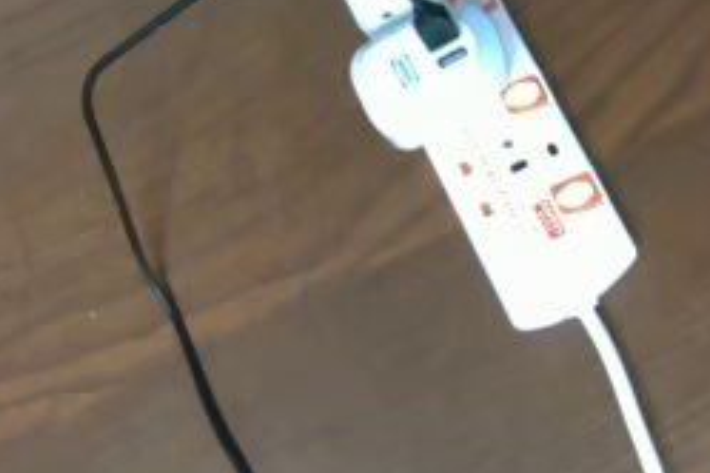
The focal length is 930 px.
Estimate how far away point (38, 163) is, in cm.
52.3
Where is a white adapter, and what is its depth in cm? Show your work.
Position in the image: (457, 98)
Opposite edges: (428, 158), (550, 90)
Size in pixels = √((550 − 428)² + (158 − 90)²) = 140 px
Actual size ≈ 6.5 cm
Distance = focal length × actual size / size in pixels = 930 × 6.5 / 140 = 43.2 cm
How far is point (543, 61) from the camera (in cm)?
45.8
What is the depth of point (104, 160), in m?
0.513
